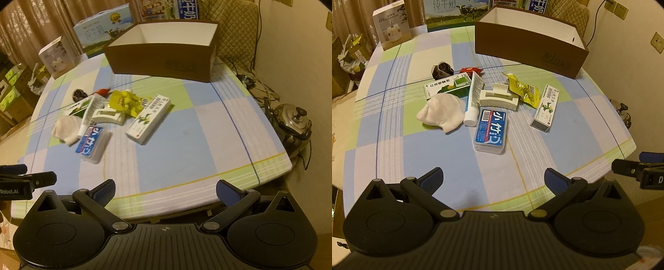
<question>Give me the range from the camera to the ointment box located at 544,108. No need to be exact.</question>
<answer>~0.33 m.</answer>
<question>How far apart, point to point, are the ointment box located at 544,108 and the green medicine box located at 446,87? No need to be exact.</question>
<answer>~0.23 m.</answer>
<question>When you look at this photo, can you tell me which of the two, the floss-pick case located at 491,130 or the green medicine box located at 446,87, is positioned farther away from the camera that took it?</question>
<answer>The green medicine box.</answer>
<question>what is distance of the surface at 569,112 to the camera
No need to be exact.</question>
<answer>~0.37 m.</answer>
